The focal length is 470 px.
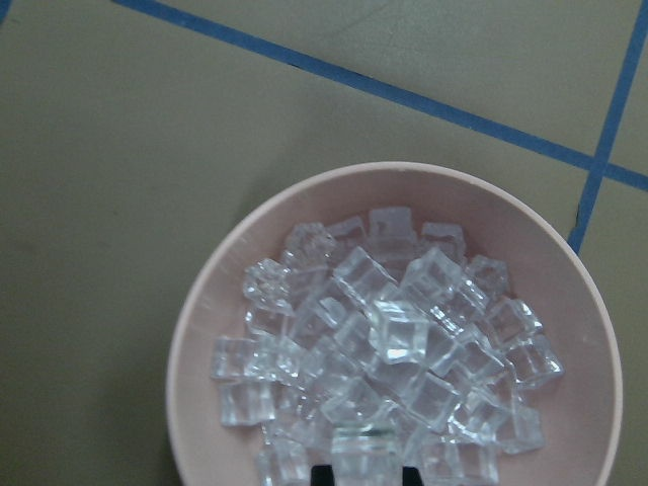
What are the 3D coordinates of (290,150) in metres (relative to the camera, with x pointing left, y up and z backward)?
(0.023, 0.060, -0.307)

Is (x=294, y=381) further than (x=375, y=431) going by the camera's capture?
Yes

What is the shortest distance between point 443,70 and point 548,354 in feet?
0.624

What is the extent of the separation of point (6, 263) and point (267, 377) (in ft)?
0.618

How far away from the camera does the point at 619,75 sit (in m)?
0.318

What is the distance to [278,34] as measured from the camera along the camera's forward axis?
12.20 inches

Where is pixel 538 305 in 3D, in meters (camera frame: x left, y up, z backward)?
(-0.114, -0.034, -0.250)

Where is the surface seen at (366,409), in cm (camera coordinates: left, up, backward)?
(-2.1, -8.7, -24.2)

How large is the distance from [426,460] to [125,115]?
0.275m

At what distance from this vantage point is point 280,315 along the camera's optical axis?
0.839 ft

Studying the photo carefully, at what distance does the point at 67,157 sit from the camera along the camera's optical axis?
301 millimetres

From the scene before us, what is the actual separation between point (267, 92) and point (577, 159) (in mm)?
212

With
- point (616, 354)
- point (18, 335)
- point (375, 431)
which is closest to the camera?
point (375, 431)

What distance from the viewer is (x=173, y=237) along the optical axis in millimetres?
302

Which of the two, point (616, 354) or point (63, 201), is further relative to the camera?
point (63, 201)

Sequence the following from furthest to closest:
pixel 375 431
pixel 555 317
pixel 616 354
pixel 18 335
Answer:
pixel 18 335
pixel 555 317
pixel 616 354
pixel 375 431

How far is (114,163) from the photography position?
0.991 ft

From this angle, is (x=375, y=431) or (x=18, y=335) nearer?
(x=375, y=431)

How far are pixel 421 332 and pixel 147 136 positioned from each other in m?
0.211

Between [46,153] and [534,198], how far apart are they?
320 millimetres

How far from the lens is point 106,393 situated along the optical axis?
0.967 feet

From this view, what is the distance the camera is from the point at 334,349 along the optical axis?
0.246m

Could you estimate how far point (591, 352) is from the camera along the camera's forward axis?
0.223m
